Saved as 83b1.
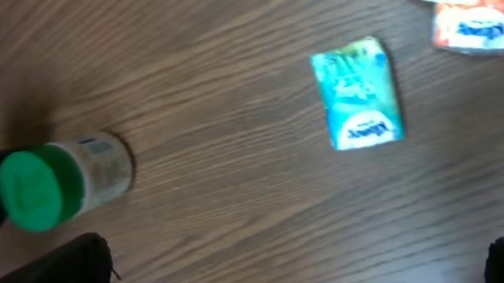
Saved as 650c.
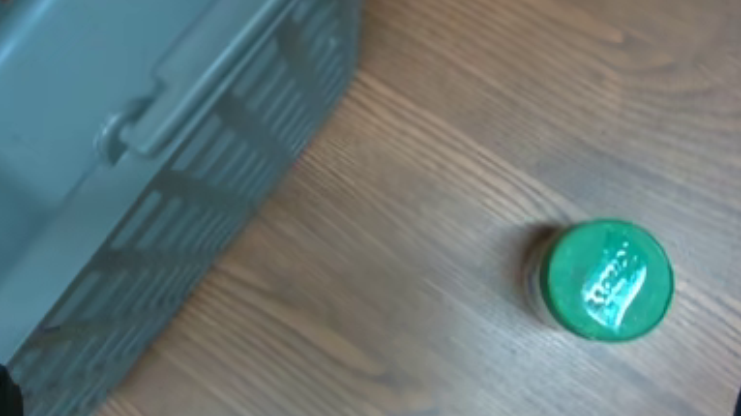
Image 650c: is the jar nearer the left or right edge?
right
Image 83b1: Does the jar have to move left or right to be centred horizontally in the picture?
right
